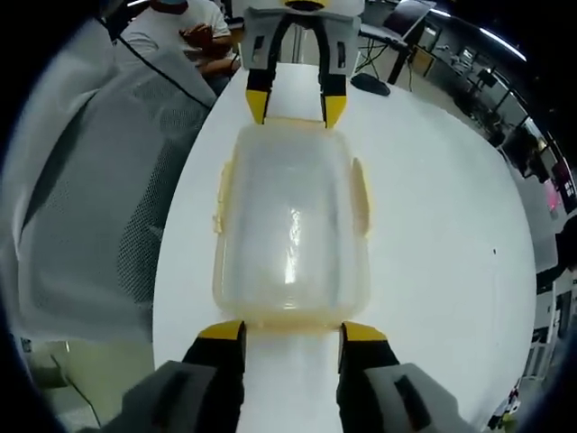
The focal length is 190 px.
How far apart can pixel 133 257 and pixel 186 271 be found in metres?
0.09

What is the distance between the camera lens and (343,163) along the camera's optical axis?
0.24 m

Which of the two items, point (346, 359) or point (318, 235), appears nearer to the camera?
point (346, 359)

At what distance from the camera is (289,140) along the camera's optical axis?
0.25 meters

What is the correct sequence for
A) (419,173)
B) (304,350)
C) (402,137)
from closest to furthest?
(304,350), (419,173), (402,137)

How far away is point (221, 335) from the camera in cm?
8.3

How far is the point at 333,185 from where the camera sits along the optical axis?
225 millimetres

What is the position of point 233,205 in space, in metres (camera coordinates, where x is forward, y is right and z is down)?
(0.207, -0.063, -0.028)

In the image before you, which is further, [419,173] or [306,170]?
[419,173]

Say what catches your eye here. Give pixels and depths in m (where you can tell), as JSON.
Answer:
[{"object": "clear plastic food container", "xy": [289, 225]}, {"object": "white table", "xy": [433, 225], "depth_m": 0.223}, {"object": "grey mesh fabric", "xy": [99, 179]}, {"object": "person", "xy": [189, 28]}]

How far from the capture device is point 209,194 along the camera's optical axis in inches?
8.60

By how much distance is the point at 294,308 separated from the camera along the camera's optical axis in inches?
6.50

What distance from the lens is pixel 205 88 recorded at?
26.7cm

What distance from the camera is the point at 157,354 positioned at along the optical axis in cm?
14.8

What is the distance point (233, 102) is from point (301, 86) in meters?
0.15

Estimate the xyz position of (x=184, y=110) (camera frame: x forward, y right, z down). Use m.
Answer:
(0.245, -0.184, -0.209)

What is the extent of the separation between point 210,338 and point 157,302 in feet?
0.49

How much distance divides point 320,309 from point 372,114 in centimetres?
35.9
